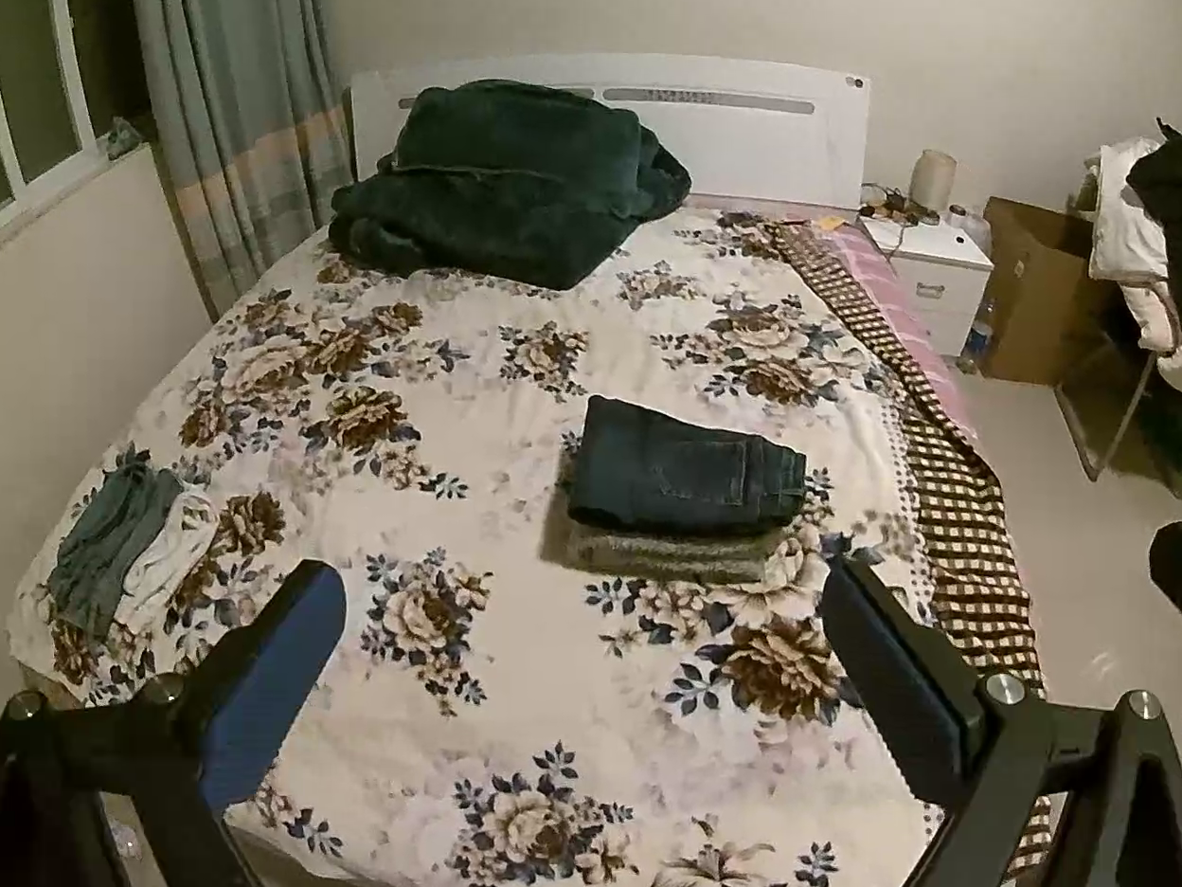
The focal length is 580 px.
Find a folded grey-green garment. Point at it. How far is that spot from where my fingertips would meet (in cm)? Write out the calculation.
Where the fingertips would meet: pixel (577, 545), depth ≈ 13.1 cm
Folded grey-green garment: pixel (671, 556), depth ≈ 73.4 cm
Forward = object depth - fingertip depth = 73.4 - 13.1 = 60.3 cm
Right of the fingertips ≈ 12.1 cm
Down from the fingertips ≈ 17.8 cm
Distance = √(forward² + right² + down²) = √(60.3² + 12.1² + 17.8²) = 64.0 cm
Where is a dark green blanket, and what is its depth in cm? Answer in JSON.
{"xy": [501, 182], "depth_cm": 138.2}
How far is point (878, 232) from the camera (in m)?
1.653
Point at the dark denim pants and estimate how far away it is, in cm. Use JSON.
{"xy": [686, 469], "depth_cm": 75.5}
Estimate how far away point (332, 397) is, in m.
1.050
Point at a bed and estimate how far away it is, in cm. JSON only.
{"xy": [480, 697], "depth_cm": 64.1}
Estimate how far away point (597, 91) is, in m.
1.701
